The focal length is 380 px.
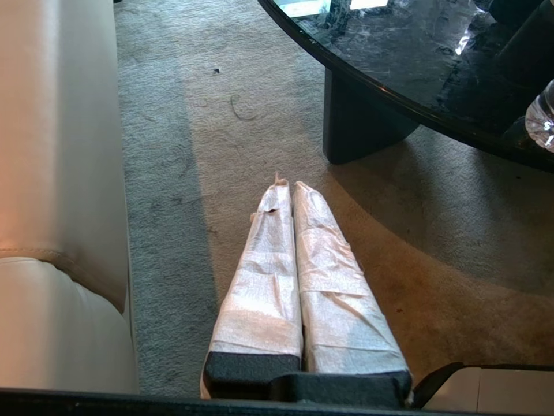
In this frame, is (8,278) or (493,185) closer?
(8,278)

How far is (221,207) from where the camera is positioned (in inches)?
32.50

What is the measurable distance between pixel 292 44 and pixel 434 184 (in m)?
0.566

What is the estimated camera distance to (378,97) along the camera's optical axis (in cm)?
39.7

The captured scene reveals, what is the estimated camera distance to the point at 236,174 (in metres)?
0.867

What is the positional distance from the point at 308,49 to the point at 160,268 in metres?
0.521

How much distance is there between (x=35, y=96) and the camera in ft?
1.256

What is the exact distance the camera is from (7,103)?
14.57 inches

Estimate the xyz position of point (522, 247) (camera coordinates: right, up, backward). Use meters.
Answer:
(0.514, -0.083, -0.811)

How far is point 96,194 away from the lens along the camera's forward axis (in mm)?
442

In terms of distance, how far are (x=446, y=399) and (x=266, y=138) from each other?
66.1cm

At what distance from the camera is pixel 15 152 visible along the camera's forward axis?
13.72 inches

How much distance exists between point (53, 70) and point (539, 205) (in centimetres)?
96.2

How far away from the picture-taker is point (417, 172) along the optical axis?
0.889m

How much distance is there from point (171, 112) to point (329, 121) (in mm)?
431

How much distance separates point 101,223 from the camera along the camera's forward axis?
440mm

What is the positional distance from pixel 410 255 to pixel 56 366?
680 mm

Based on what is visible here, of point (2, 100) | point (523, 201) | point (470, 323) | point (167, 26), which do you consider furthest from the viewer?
point (167, 26)

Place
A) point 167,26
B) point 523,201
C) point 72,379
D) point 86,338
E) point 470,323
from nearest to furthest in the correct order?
point 72,379 → point 86,338 → point 470,323 → point 523,201 → point 167,26

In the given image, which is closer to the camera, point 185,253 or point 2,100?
point 2,100

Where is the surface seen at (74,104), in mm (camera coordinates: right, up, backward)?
(-243, 123, -435)

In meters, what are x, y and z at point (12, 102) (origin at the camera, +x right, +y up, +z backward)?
(-0.274, 0.109, -0.372)

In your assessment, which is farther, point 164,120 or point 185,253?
point 164,120
